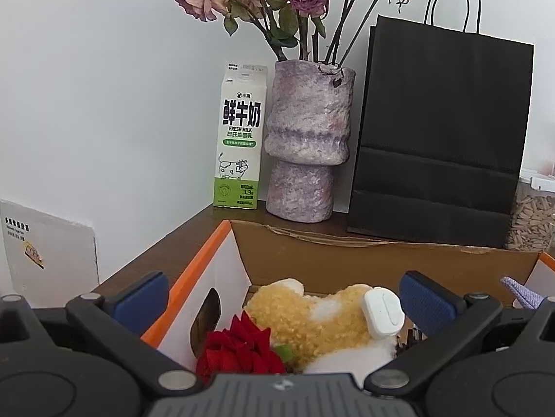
Compared to 100 millimeters, is the milk carton located at column 243, row 95 wider?
A: Yes B: No
B
Tell me how long the milk carton located at column 243, row 95 is, end to end.
A: 378 millimeters B: 88 millimeters C: 143 millimeters D: 232 millimeters
D
What's the distance between the black paper bag located at column 448, row 97 and the milk carton located at column 243, row 95?
A: 310 millimeters B: 199 millimeters
A
